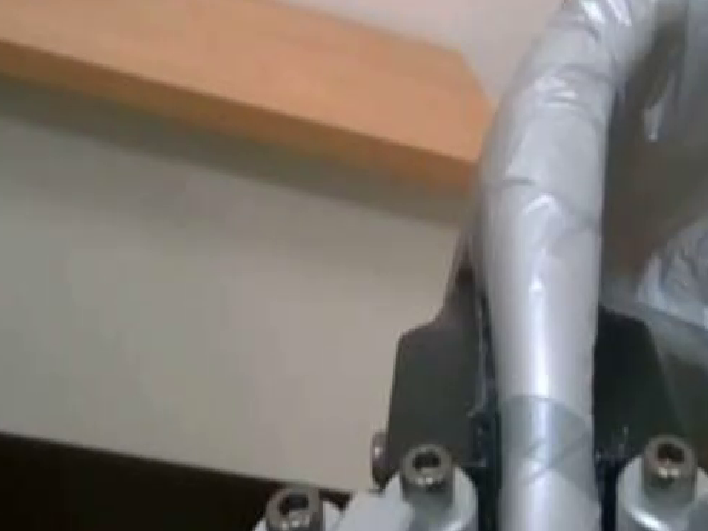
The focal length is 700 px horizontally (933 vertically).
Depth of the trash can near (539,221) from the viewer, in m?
Close to 0.116 meters.
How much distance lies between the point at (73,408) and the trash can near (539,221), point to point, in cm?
My estimate is 29.0 centimeters.
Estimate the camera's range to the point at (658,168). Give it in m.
It's roughly 0.157 meters from the lens.
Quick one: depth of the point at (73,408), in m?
Estimated at 0.351 meters.
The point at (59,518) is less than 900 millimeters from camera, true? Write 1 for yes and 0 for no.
1
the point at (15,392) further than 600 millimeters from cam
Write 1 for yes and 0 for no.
0
